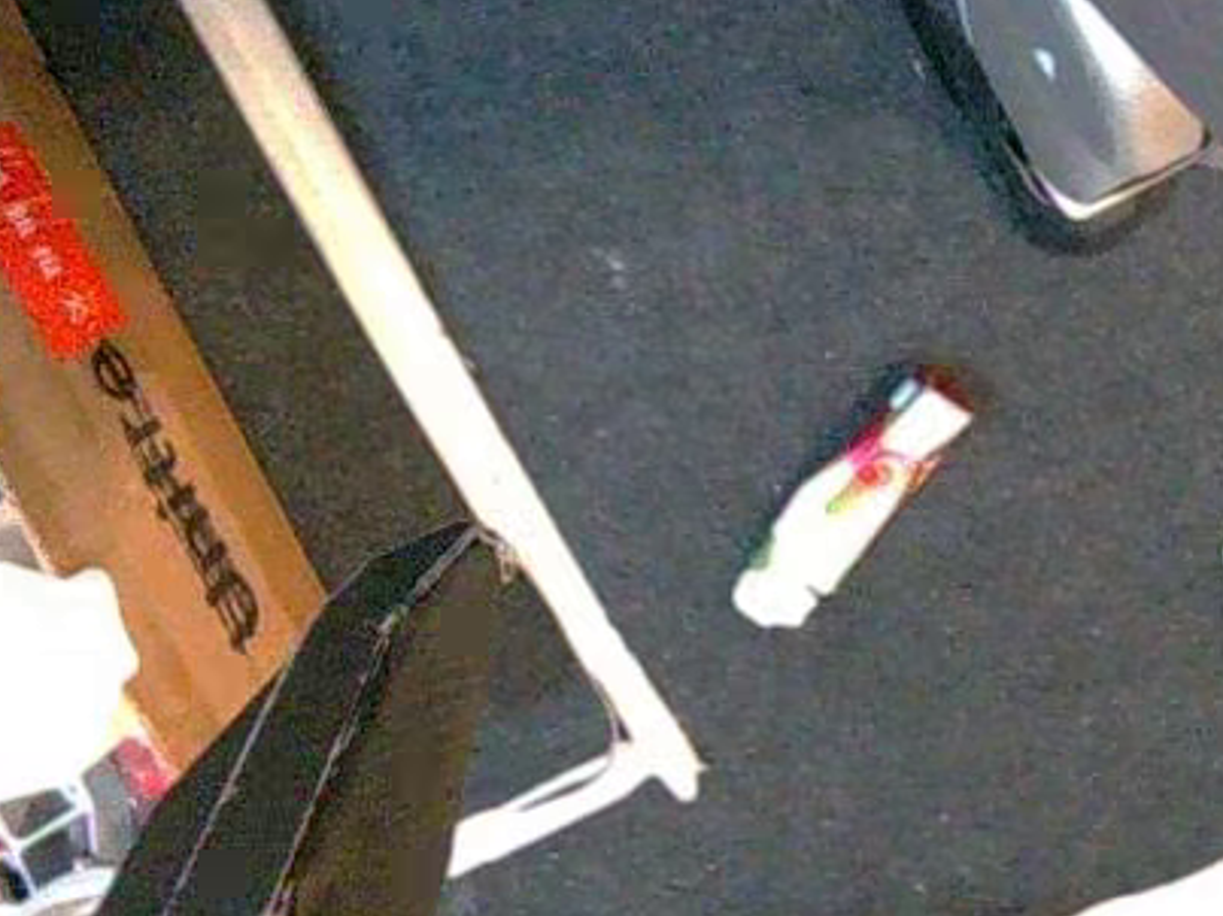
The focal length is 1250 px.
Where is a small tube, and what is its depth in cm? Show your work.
Position in the image: (854, 498)
Opposite edges: (750, 619), (946, 379)
Size in pixels = sqrt((946 - 750)^2 + (619 - 379)^2) = 310 px
True size: about 16.1 cm
Distance from the camera = focal length * true size / size in pixels = 1250 * 16.1 / 310 = 64.9 cm
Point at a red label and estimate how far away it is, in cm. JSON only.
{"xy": [28, 238], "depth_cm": 49.6}
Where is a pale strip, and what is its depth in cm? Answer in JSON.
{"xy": [356, 295], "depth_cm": 60.6}
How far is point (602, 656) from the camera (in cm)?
66.6
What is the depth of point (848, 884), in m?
0.71
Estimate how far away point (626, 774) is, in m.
0.69
